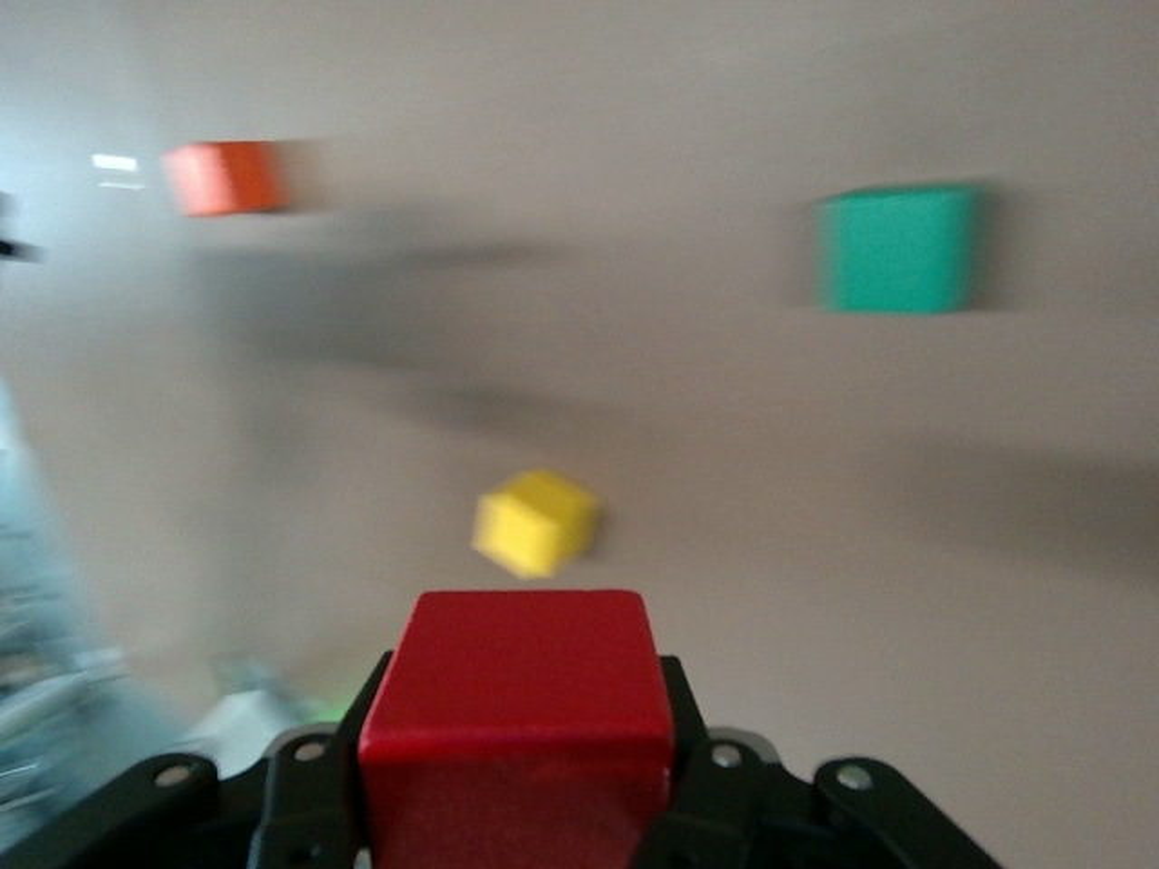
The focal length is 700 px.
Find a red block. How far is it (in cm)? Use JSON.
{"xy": [517, 743], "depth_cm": 11.2}
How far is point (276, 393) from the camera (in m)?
0.63
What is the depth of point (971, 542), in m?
0.35
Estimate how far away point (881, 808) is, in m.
0.10
